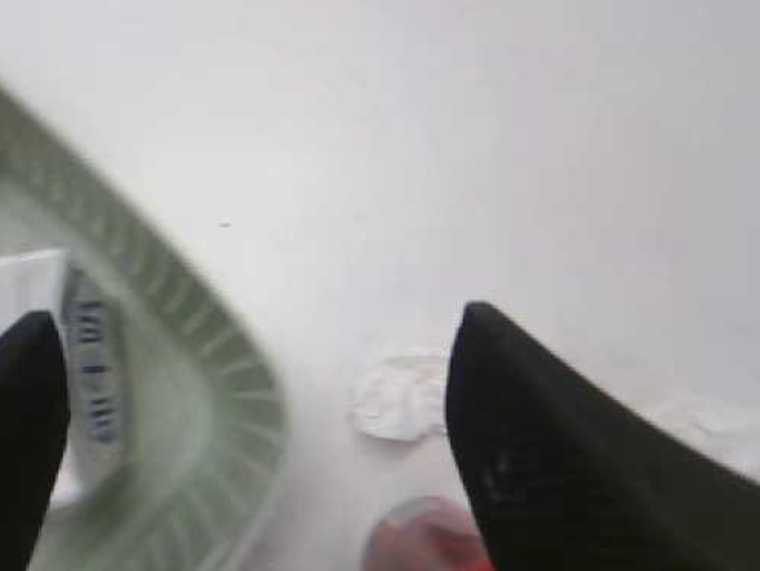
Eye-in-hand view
Euclidean distance to the basket located at (220, 379) from fingertips: 22.4 centimeters
